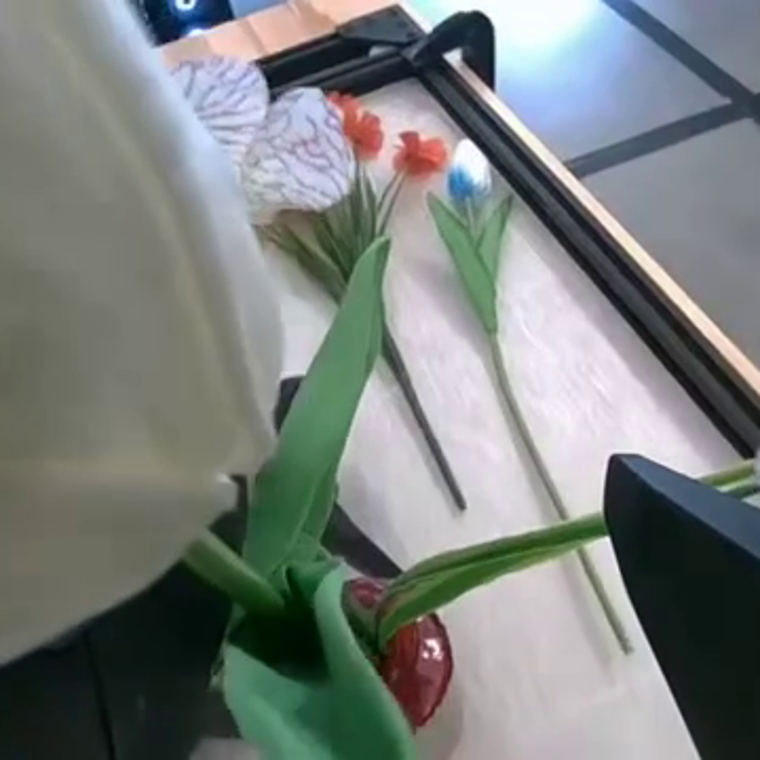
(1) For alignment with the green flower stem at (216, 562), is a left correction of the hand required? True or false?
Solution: True.
